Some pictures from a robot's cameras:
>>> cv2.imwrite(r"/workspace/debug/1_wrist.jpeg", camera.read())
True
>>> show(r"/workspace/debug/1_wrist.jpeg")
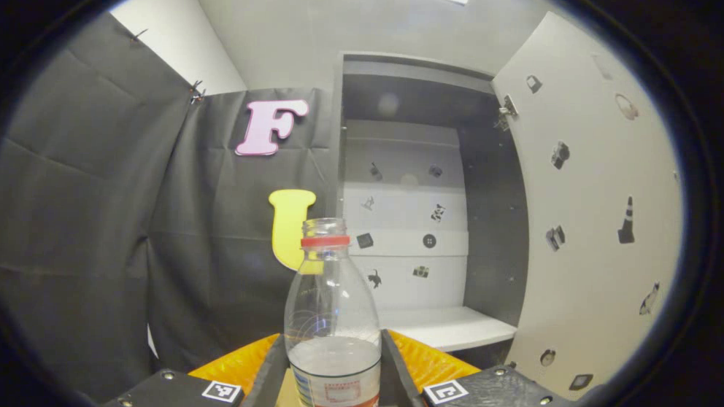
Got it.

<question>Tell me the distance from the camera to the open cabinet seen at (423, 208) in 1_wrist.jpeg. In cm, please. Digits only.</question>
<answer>66.2</answer>
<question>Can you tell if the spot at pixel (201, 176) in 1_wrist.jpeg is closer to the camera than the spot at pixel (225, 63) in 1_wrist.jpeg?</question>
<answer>Yes</answer>
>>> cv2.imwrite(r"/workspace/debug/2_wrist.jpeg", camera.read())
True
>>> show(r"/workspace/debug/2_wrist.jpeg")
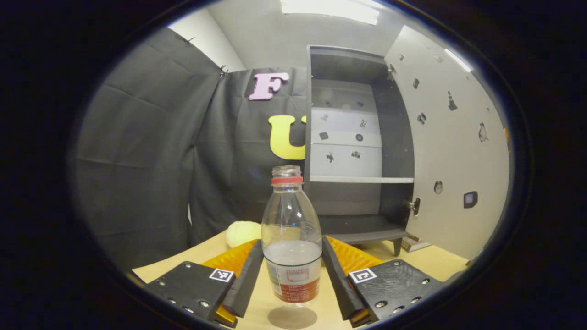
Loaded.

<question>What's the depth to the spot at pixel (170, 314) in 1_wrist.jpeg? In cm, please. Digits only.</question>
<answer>59.1</answer>
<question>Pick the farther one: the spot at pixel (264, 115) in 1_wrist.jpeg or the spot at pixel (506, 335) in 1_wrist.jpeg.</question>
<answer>spot at pixel (264, 115) in 1_wrist.jpeg</answer>
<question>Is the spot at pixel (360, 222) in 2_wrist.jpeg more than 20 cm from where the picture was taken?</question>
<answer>Yes</answer>
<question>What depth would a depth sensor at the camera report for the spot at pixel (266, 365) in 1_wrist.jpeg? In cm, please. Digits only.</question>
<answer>8.6</answer>
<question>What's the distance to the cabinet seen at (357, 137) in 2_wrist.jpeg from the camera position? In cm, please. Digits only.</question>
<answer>68.1</answer>
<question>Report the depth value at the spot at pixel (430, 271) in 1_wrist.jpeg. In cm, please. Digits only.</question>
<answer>61.5</answer>
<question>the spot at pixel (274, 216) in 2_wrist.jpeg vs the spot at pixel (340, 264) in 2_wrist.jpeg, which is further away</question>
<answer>spot at pixel (274, 216) in 2_wrist.jpeg</answer>
